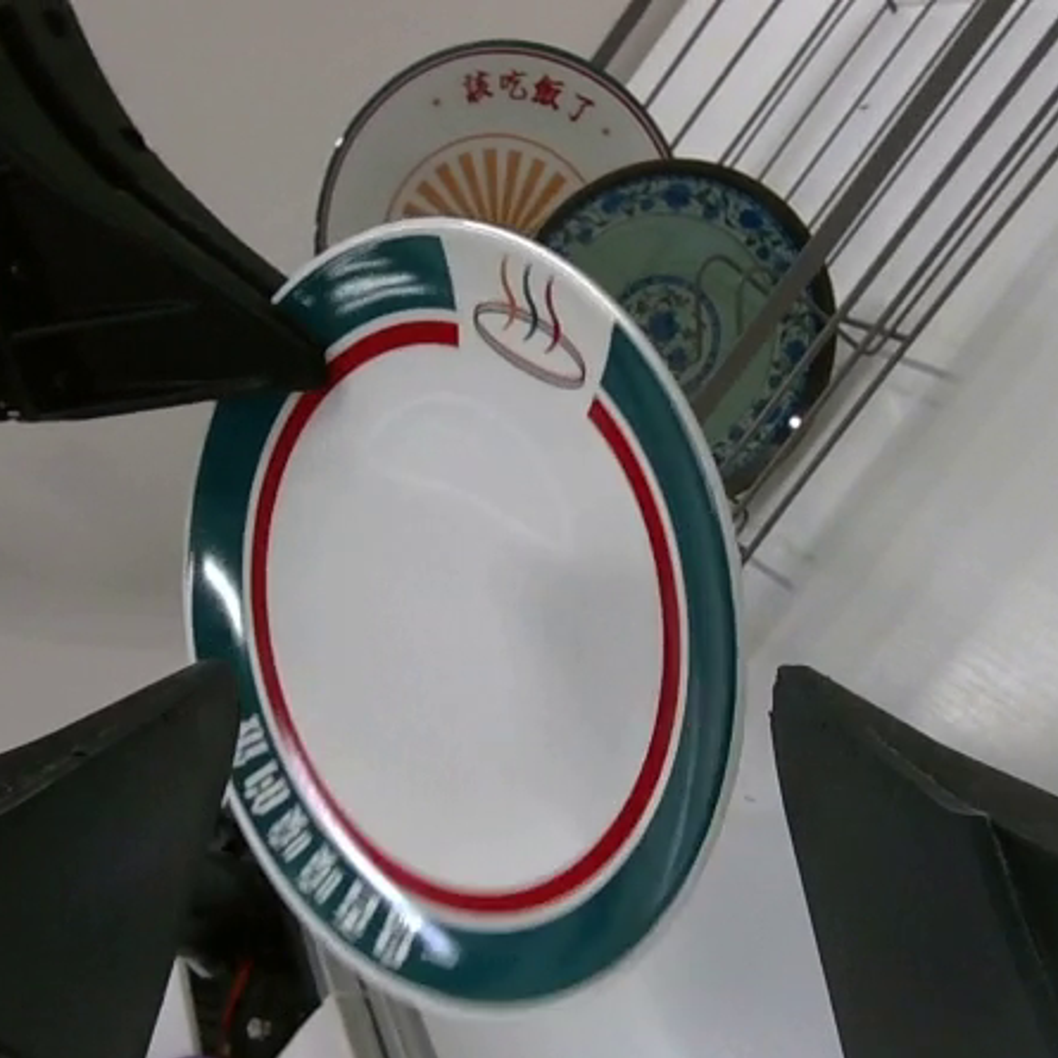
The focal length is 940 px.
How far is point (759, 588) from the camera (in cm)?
41.2
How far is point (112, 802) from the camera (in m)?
0.11
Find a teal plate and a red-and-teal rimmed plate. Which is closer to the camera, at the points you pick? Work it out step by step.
Teal plate: pixel (688, 238), depth ≈ 40.0 cm
Red-and-teal rimmed plate: pixel (464, 557), depth ≈ 21.6 cm
Compare the depths: 21.6 < 40.0
Closer: red-and-teal rimmed plate
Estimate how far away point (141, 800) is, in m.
0.11
